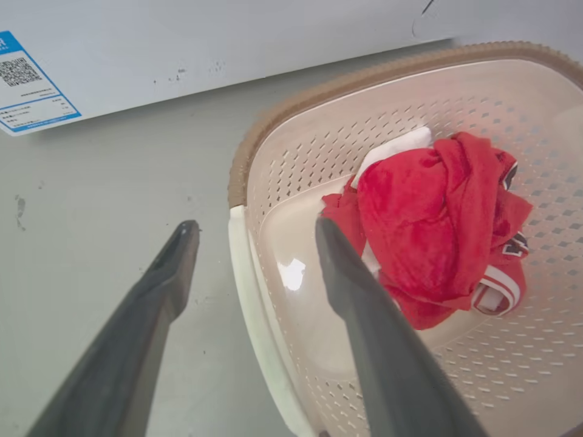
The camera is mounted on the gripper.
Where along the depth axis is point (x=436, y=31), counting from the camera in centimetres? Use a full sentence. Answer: In this image, the depth of point (x=436, y=31) is roughly 35.4 centimeters.
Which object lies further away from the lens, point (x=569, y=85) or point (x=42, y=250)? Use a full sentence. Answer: Of point (x=569, y=85) and point (x=42, y=250), the more distant from the viewpoint is point (x=42, y=250).
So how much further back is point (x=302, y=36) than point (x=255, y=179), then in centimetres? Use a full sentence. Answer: The camera's distance to point (x=302, y=36) is greater than its distance to point (x=255, y=179) by 6.3 centimeters.
